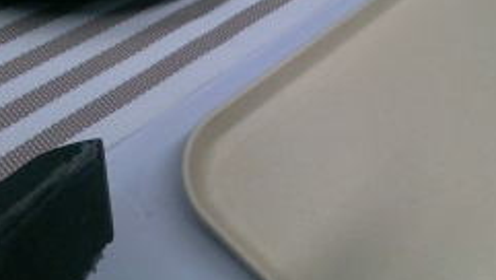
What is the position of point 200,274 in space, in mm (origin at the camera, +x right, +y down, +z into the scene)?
(-16, 48, 162)

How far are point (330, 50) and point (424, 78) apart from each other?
5.1cm

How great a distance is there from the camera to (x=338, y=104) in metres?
0.209

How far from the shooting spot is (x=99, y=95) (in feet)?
0.676

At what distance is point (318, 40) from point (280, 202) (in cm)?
8.4

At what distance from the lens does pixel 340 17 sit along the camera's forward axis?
0.246 m

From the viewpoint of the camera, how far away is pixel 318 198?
0.592ft

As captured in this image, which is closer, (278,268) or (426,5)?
(278,268)

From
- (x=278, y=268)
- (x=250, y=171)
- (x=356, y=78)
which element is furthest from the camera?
(x=356, y=78)

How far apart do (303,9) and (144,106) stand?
0.347ft

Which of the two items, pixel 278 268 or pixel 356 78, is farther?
pixel 356 78

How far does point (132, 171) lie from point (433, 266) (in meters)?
0.123

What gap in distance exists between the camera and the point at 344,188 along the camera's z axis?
0.603 feet

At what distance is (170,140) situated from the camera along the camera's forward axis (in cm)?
19.4

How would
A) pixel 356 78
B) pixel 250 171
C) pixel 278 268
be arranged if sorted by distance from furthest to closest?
pixel 356 78 → pixel 250 171 → pixel 278 268

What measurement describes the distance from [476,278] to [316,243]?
0.205ft

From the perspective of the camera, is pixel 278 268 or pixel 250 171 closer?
pixel 278 268

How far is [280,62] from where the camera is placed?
7.99 inches

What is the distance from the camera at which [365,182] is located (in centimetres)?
18.6

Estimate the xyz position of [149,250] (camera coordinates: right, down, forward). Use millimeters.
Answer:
(-35, 40, 167)

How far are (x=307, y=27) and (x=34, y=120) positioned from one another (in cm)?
14.0

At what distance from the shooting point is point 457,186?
0.610ft

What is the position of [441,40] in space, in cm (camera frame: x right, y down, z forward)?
(10.8, -5.5, 23.7)
